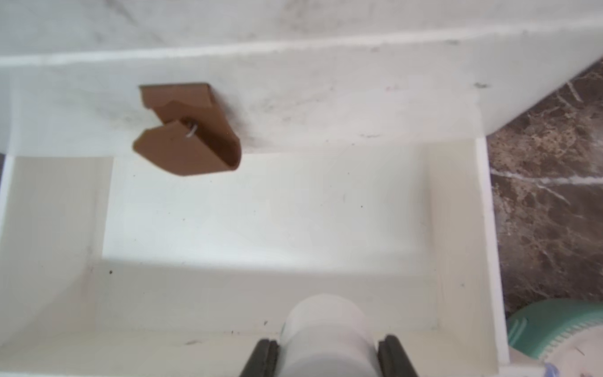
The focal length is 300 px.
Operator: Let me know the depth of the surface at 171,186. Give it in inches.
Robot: 8.7
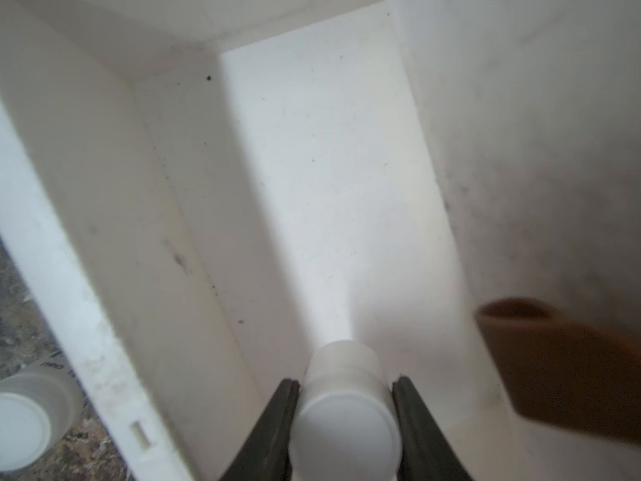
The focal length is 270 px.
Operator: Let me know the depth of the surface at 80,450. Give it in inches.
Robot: 6.2
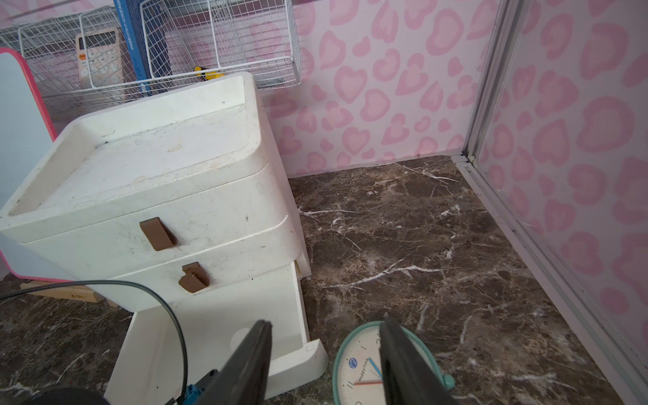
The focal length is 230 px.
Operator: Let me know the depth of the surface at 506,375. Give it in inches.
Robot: 10.6
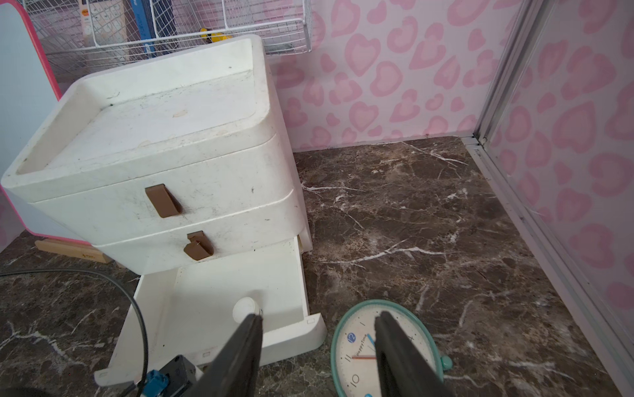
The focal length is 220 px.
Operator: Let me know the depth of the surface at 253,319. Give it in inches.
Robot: 3.4
